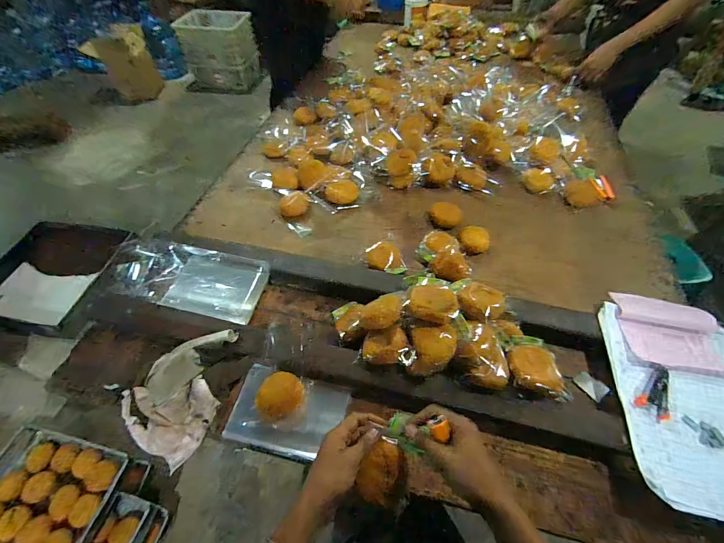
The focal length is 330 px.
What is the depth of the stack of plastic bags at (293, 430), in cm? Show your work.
Endpoints: (241, 385), (345, 417)
Actual size ≈ 18.6 cm
Size in the image = √((345 - 241)² + (417 - 385)²) = 109 px
Distance = focal length × actual size / size in the image = 330 × 18.6 / 109 = 56.3 cm
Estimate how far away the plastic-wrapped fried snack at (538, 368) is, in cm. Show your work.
Endpoints: (507, 344), (570, 398)
Actual size ≈ 14.5 cm
Size in the image = √((570 - 507)² + (398 - 344)²) = 83 px
Distance = focal length × actual size / size in the image = 330 × 14.5 / 83 = 57.7 cm
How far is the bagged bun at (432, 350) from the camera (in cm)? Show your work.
Endpoints: (428, 325), (428, 376)
Actual size ≈ 8.5 cm
Size in the image = 376 - 325 = 51 px
Distance = focal length × actual size / size in the image = 330 × 8.5 / 51 = 55.0 cm
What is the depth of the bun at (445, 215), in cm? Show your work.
Endpoints: (428, 215), (463, 215)
Actual size ≈ 8.9 cm
Size in the image = 463 - 428 = 35 px
Distance = focal length × actual size / size in the image = 330 × 8.9 / 35 = 83.9 cm
